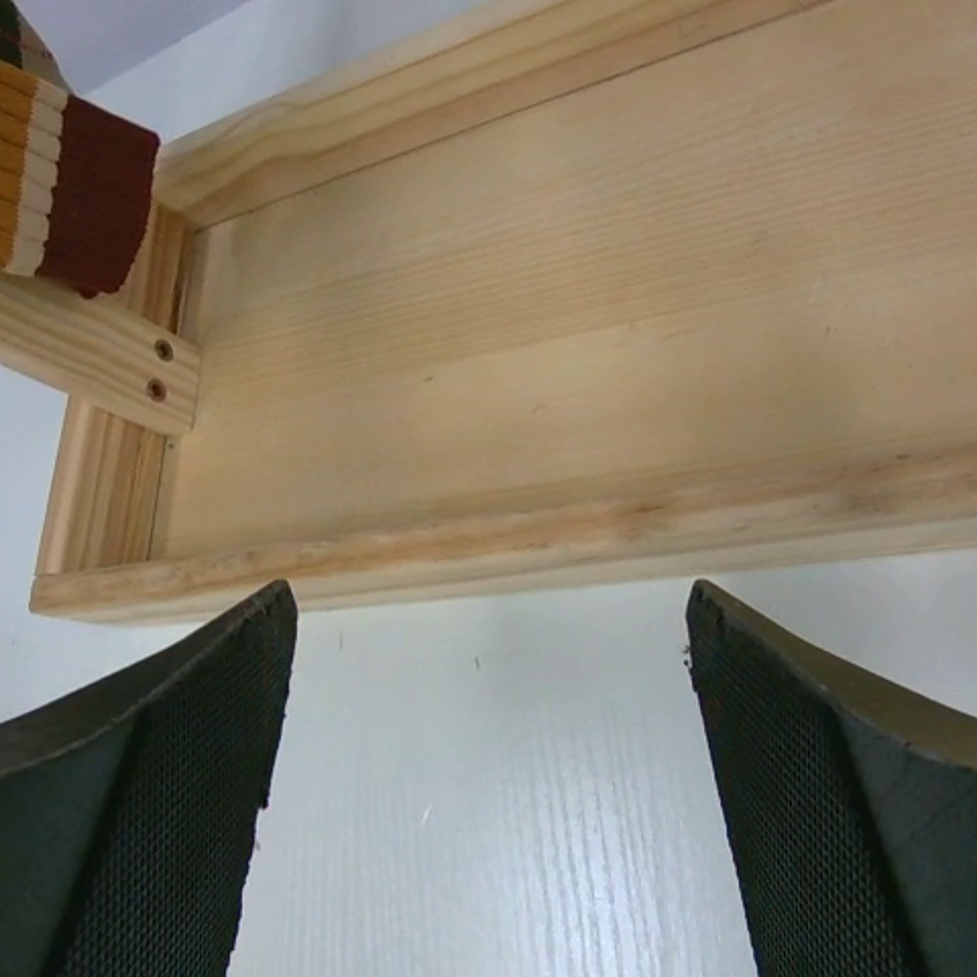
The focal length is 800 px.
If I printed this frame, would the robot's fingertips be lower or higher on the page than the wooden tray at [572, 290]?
Lower.

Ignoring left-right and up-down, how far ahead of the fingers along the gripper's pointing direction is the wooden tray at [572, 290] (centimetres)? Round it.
About 19 cm.

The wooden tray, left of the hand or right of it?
Right.

